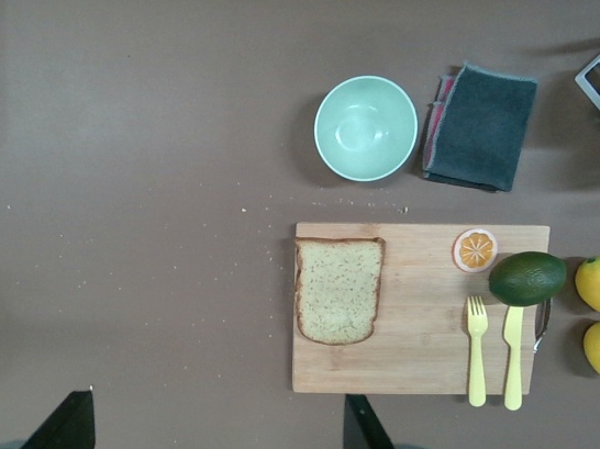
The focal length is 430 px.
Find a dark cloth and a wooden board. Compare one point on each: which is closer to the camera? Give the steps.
Dark cloth: pixel (478, 125), depth ~ 52.6 cm
Wooden board: pixel (422, 359), depth ~ 58.0 cm
Comparison: 52.6 < 58.0
Closer: dark cloth
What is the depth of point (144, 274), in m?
0.59
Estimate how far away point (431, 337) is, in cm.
57.4
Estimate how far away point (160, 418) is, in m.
0.62
